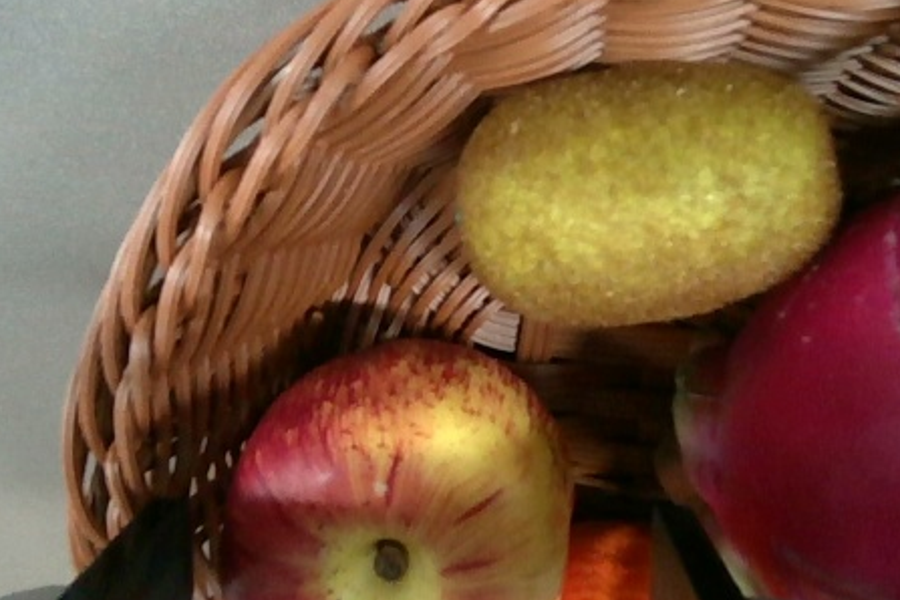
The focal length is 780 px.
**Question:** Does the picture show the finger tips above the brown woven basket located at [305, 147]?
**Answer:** no

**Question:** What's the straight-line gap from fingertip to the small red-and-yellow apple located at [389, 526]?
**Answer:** approx. 3.1 cm

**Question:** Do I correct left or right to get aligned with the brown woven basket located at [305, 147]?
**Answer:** left

